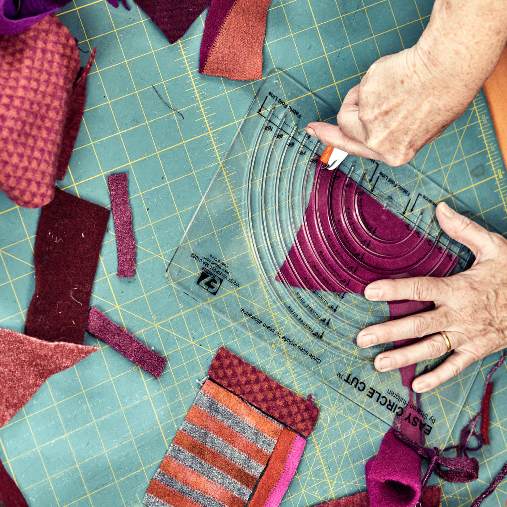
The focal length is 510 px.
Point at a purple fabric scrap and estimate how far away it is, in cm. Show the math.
Position in the image: (359, 244)
Edges: (302, 224), (445, 274)
Size in the image = √((445 - 302)² + (274 - 224)²) = 151 px
Physical size ≈ 13.1 cm
Depth = focal length × physical size / size in the image = 510 × 13.1 / 151 = 44.2 cm
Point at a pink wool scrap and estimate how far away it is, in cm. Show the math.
Position in the image: (122, 224)
Edges: (117, 174), (128, 277)
Size in the image = √((128 - 117)² + (277 - 174)²) = 104 px
Physical size ≈ 8.6 cm
Depth = focal length × physical size / size in the image = 510 × 8.6 / 104 = 42.2 cm
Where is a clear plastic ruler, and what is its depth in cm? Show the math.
Position in the image: (271, 235)
Edges: (240, 128), (441, 444)
Size in the image = √((441 - 240)² + (444 - 128)²) = 375 px
Physical size ≈ 32.1 cm
Depth = focal length × physical size / size in the image = 510 × 32.1 / 375 = 43.7 cm
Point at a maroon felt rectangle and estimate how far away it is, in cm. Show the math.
Position in the image: (65, 267)
Edges: (53, 340), (76, 196)
Size in the image = √((76 - 53)² + (340 - 196)²) = 146 px
Physical size ≈ 11.9 cm
Depth = focal length × physical size / size in the image = 510 × 11.9 / 146 = 41.6 cm
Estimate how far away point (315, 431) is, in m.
0.447
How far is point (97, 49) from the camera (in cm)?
42.2
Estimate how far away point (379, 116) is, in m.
0.369
